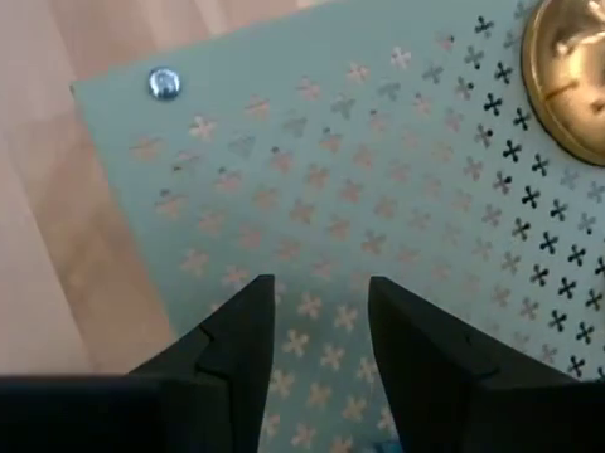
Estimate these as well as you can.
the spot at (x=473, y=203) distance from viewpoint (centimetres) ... 12.8
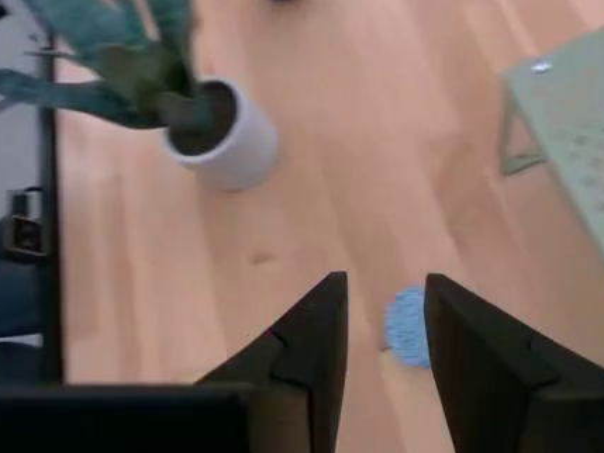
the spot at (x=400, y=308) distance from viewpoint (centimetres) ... 35.3
